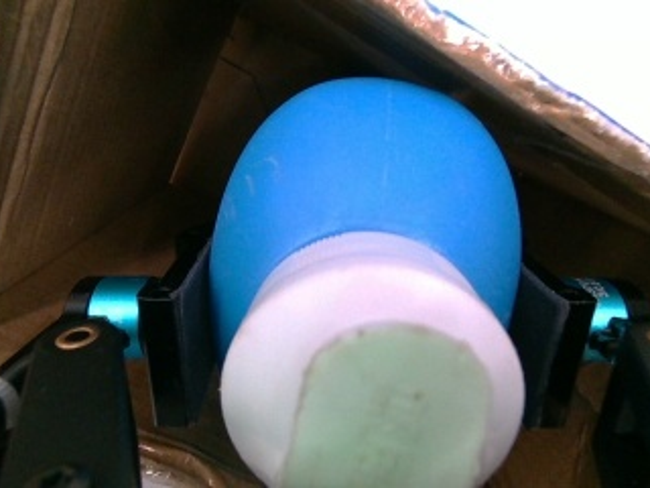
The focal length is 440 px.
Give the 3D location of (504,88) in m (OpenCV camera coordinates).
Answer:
(0.025, -0.022, 0.063)

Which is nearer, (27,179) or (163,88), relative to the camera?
(27,179)

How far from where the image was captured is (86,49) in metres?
0.09

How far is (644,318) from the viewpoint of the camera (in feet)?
0.28

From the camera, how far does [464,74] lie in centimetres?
6.6

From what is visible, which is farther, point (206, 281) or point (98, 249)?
point (98, 249)

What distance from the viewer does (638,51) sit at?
0.21 metres

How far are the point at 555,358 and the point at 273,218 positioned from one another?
2.26 inches

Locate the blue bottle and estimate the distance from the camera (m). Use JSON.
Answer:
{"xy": [364, 204], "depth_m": 0.076}

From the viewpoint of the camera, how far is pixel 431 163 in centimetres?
8.0

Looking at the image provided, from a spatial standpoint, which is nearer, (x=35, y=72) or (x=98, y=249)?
(x=35, y=72)

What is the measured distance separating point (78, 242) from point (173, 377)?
0.08 meters

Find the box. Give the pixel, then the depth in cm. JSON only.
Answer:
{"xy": [59, 153], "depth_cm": 9.9}

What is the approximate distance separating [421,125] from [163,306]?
5.7 cm

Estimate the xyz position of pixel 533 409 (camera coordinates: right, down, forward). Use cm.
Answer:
(4.0, 3.2, 8.5)

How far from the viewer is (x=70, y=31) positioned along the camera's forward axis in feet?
0.27

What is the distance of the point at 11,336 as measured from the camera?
3.67 inches

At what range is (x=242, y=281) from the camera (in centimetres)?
8.1

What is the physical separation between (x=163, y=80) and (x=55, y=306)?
84 mm
